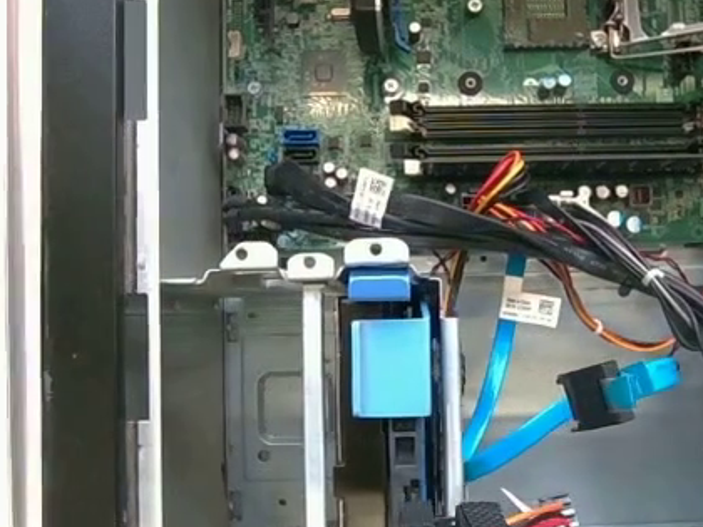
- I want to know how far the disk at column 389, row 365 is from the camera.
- Roughly 177 mm.
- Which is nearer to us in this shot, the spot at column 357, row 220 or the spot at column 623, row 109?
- The spot at column 357, row 220 sits closer.
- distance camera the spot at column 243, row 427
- It's roughly 331 mm from the lens.
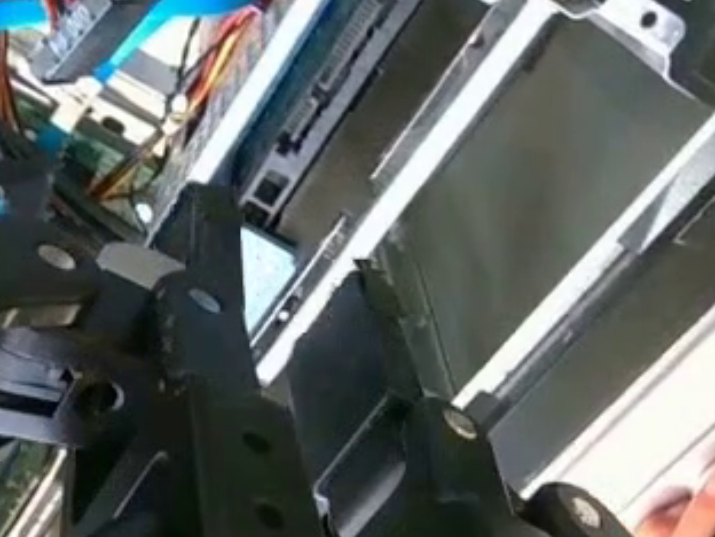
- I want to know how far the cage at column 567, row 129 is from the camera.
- Roughly 285 mm.
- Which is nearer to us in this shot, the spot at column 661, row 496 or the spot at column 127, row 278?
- The spot at column 127, row 278 sits closer.
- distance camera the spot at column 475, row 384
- It's roughly 215 mm from the lens.
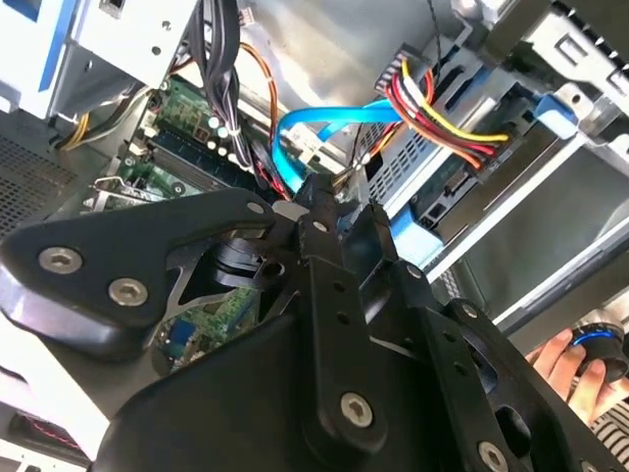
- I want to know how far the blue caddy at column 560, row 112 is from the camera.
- Roughly 155 mm.
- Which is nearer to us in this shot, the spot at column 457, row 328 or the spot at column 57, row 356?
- The spot at column 57, row 356 sits closer.
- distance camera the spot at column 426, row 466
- It's roughly 66 mm from the lens.
